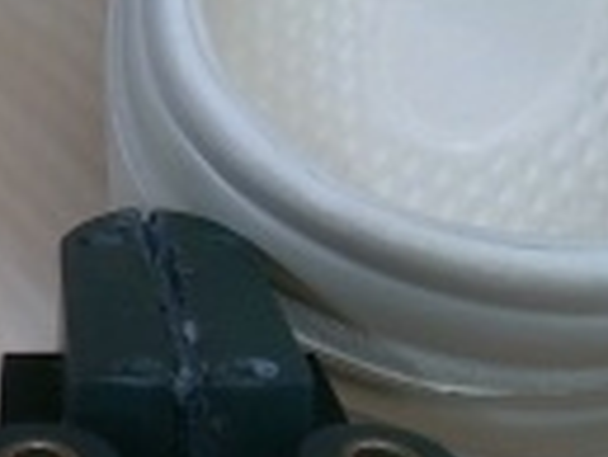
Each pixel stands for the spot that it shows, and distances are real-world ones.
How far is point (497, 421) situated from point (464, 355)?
0.012 meters

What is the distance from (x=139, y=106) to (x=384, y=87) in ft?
0.093

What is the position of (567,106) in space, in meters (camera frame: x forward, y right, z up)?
(0.121, 0.028, 0.013)

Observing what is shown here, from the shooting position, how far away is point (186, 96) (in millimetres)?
105

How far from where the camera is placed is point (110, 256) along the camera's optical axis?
0.095 meters

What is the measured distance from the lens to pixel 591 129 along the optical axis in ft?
0.390

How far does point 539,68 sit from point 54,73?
88 mm

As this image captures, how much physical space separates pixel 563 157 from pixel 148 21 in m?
0.046

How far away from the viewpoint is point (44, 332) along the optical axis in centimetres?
15.5

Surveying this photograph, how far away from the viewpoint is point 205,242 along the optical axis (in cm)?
9.8

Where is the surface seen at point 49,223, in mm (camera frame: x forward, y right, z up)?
(164, -42, 1)

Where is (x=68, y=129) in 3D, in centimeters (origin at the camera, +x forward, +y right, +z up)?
(17.2, -4.0, 1.7)

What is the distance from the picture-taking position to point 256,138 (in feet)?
0.321

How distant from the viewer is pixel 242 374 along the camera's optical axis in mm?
78

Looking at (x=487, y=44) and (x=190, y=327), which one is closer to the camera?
(x=190, y=327)

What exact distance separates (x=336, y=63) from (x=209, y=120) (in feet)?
0.094

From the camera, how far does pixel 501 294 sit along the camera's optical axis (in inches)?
3.77

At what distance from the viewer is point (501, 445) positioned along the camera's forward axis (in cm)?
11.5
